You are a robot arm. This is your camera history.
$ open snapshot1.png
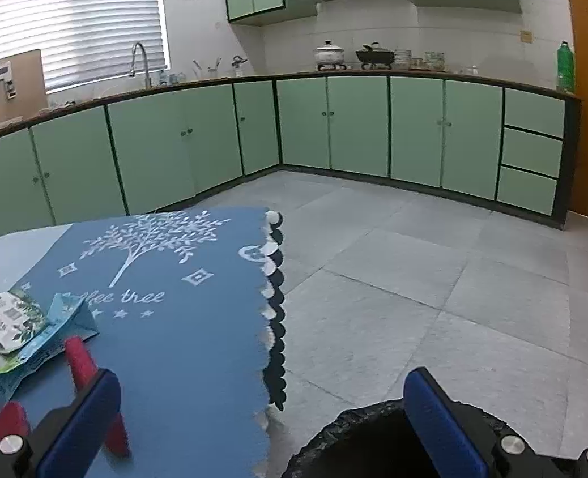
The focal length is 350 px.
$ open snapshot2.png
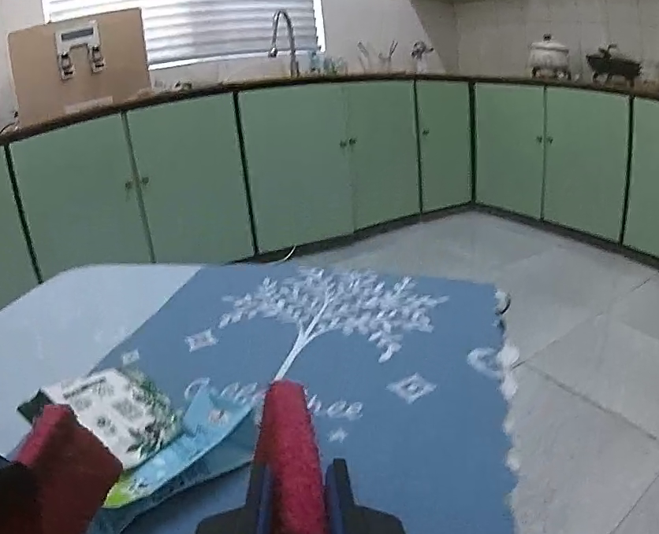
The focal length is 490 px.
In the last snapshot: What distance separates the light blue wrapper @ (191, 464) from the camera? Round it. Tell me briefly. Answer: That's 0.2 metres.
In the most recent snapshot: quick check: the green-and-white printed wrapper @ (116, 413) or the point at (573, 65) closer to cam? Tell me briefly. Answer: The green-and-white printed wrapper @ (116, 413) sits closer.
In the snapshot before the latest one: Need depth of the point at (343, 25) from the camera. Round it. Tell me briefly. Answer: It's about 2.4 metres away.
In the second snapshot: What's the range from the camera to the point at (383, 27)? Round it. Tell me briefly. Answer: It's 2.7 metres away.
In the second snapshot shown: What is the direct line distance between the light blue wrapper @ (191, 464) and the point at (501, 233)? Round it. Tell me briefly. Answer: Looks like 2.2 metres.
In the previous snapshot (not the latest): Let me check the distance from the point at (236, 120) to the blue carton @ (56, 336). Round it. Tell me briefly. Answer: Just about 2.3 metres.
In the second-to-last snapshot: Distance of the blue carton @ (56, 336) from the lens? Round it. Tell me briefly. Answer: 0.2 metres.
